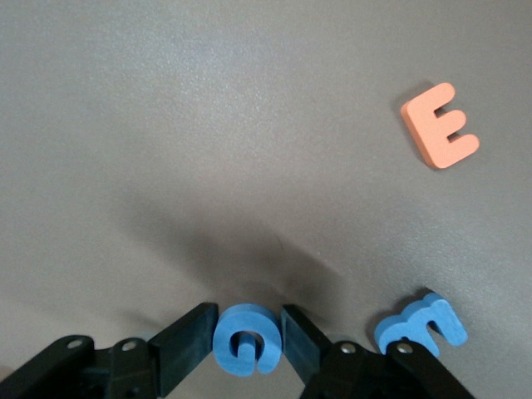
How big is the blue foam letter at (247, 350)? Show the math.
True size: about 3.2 cm
Opposite edges: (247, 303), (247, 376)
Size in pixels = 376 - 303 = 73 px
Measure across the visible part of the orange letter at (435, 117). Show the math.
True size: about 3.2 cm
Opposite edges: (423, 93), (457, 161)
Size in pixels = sqrt((457 - 423)^2 + (161 - 93)^2) = 76 px
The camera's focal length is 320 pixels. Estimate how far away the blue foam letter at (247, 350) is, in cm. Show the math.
Depth = focal length * true size / size in pixels = 320 * 3.2 / 73 = 14.0 cm
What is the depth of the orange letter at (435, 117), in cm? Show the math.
Depth = focal length * true size / size in pixels = 320 * 3.2 / 76 = 13.5 cm
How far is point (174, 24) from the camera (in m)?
0.134
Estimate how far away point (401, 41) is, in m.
0.134
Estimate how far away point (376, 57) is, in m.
0.135
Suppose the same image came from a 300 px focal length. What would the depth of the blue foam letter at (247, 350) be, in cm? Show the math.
Depth = focal length * true size / size in pixels = 300 * 3.2 / 73 = 13.2 cm
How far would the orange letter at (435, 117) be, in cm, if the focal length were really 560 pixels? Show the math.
Depth = focal length * true size / size in pixels = 560 * 3.2 / 76 = 23.6 cm
